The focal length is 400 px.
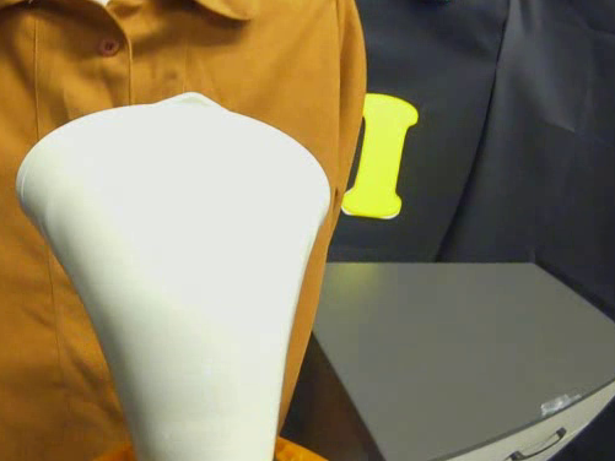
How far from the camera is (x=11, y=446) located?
236 millimetres

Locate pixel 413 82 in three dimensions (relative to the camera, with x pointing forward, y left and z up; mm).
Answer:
(877, -267, 399)

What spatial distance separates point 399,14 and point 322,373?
87.3 cm

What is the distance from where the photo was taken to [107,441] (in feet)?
0.903

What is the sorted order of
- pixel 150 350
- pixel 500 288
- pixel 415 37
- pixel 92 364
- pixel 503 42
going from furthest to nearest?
1. pixel 503 42
2. pixel 415 37
3. pixel 500 288
4. pixel 92 364
5. pixel 150 350

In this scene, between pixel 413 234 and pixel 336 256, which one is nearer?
pixel 336 256

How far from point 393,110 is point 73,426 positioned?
0.894 meters

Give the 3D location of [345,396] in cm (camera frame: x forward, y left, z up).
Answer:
(27.8, -3.4, -14.0)

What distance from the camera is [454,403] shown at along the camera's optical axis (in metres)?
0.281

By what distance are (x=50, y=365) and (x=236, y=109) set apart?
0.843ft

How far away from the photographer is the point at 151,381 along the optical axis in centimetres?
8.5

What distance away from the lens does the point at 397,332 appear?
0.368 m

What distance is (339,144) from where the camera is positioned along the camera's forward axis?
0.304 m

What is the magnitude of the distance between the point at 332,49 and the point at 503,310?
39.1 cm

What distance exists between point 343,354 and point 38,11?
1.209 feet

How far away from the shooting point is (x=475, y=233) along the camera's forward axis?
3.687 feet

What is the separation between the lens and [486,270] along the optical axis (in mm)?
578

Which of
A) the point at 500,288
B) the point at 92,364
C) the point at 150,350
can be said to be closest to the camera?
the point at 150,350

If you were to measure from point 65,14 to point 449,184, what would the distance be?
3.442 feet

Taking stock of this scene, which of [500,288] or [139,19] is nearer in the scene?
[139,19]

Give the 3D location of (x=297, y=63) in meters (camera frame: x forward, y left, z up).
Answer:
(0.272, 0.000, 0.140)

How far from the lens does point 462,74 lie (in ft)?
3.083

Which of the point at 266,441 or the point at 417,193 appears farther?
the point at 417,193
